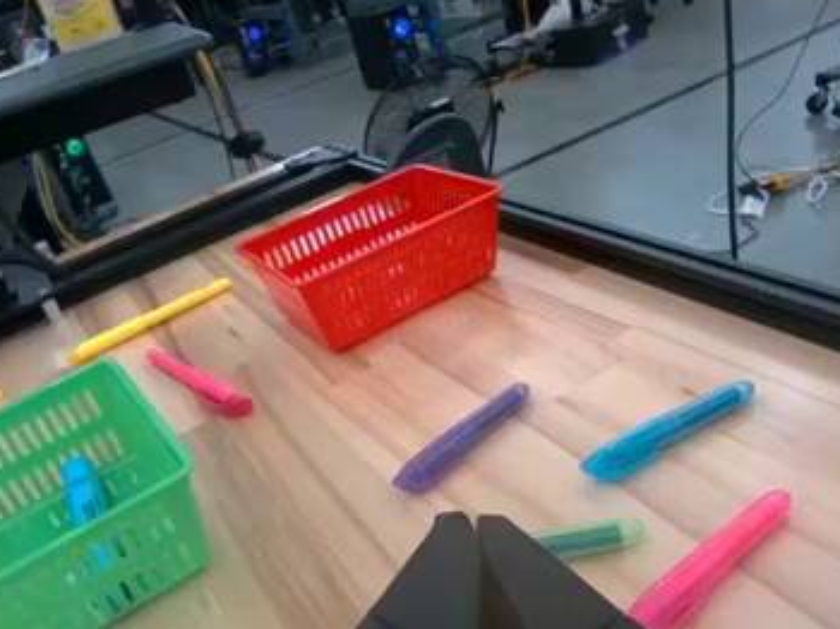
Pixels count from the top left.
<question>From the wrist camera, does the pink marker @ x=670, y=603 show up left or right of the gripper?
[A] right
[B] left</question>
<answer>A</answer>
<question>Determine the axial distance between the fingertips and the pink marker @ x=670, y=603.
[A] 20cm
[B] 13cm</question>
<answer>B</answer>
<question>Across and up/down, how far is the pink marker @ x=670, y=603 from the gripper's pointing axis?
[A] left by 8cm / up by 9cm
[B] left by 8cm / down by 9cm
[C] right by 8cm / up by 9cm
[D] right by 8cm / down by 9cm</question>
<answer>D</answer>
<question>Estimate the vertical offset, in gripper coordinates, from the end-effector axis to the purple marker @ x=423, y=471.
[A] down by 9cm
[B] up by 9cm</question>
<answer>A</answer>
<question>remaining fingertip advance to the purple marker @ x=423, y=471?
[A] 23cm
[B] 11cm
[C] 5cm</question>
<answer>A</answer>
